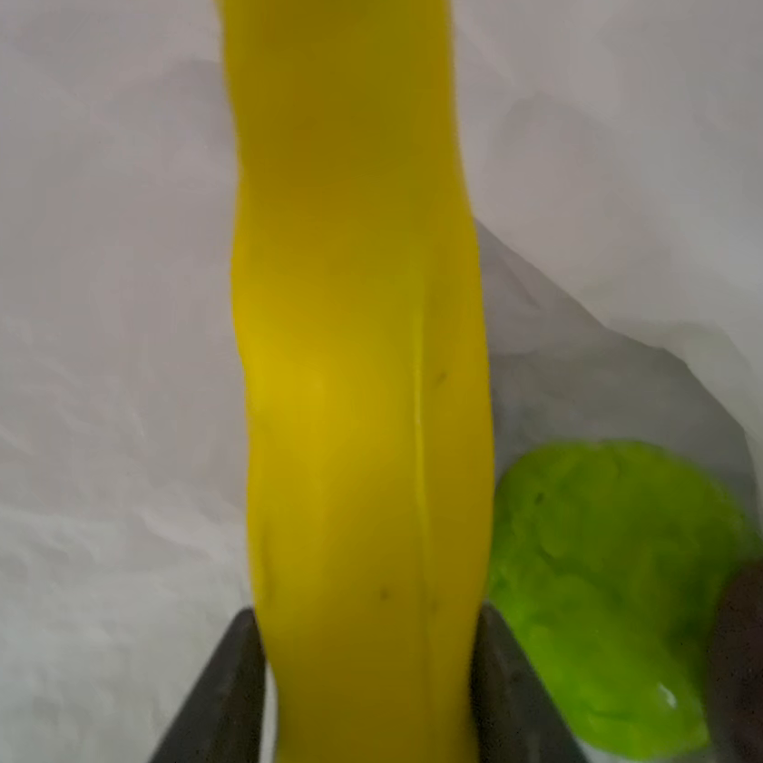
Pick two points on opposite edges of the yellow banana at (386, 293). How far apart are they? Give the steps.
True span ≈ 3.0 cm
Edge pixels: (234, 305), (479, 287)
Span in the image = √((479 - 234)² + (305 - 287)²) = 246 px
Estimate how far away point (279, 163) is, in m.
0.069
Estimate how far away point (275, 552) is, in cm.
7.3
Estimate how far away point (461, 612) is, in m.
0.074
